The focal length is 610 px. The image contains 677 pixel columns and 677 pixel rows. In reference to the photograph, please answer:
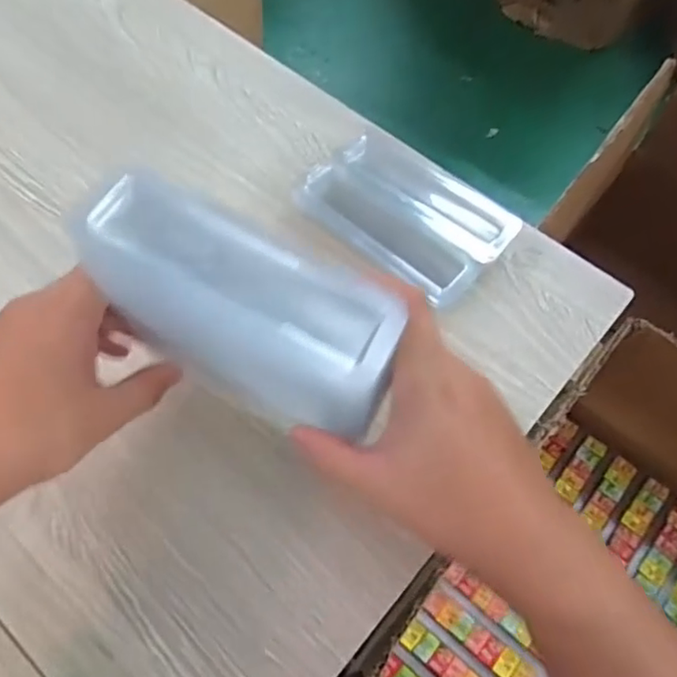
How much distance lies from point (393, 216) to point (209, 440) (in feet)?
0.653

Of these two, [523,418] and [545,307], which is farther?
[545,307]

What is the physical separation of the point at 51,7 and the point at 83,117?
15.0 centimetres

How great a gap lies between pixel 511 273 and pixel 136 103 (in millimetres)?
332

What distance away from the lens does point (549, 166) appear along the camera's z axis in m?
1.446

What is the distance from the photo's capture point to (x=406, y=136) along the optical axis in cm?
155.2

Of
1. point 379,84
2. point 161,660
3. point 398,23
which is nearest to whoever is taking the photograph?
point 161,660

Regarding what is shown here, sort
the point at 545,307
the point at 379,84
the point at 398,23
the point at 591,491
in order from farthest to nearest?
the point at 398,23, the point at 379,84, the point at 591,491, the point at 545,307

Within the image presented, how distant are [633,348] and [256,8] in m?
1.096

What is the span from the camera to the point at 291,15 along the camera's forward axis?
177.0cm

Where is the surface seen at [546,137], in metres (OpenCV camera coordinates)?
(0.488, -0.471, 1.424)

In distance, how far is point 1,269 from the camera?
1.389 ft

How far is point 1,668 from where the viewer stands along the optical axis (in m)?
0.308

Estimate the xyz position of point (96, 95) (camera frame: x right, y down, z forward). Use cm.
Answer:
(-20.1, -20.1, 50.4)

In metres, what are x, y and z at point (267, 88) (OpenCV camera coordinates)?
(-0.060, -0.211, 0.513)

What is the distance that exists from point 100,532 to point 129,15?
456 millimetres

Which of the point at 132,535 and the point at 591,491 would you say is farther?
the point at 591,491

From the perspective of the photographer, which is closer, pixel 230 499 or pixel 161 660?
pixel 161 660

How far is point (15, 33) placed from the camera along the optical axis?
538 millimetres

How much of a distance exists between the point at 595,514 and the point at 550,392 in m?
0.376

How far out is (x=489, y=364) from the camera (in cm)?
39.3

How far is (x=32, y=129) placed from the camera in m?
0.485

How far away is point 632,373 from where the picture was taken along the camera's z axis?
63.3 cm
